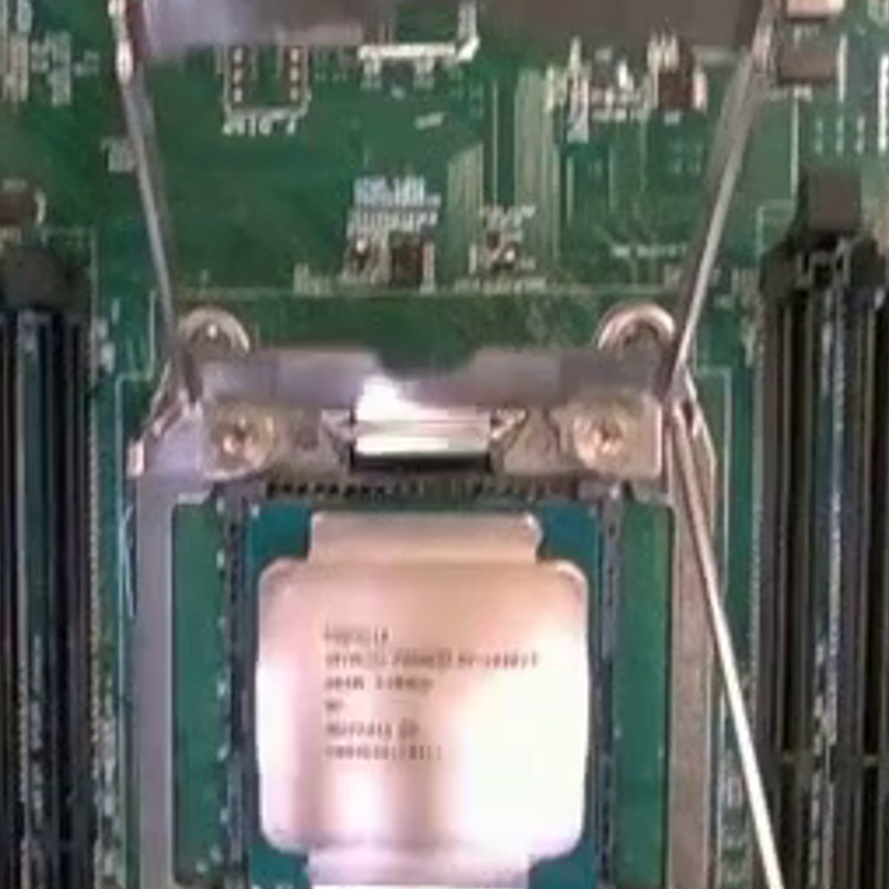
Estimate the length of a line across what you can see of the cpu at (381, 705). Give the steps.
True span ≈ 4.3 cm
Endpoints: (253, 705), (589, 705)
Apparent span = 589 - 253 = 336 px
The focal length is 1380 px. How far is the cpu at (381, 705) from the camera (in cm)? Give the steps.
Distance from the camera = focal length × true span / apparent span = 1380 × 4.3 / 336 = 17.7 cm
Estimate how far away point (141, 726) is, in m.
0.187
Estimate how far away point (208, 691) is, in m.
0.183
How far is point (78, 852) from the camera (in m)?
0.190
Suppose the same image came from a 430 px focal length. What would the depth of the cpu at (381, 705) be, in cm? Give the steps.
Distance from the camera = focal length × true span / apparent span = 430 × 4.3 / 336 = 5.5 cm
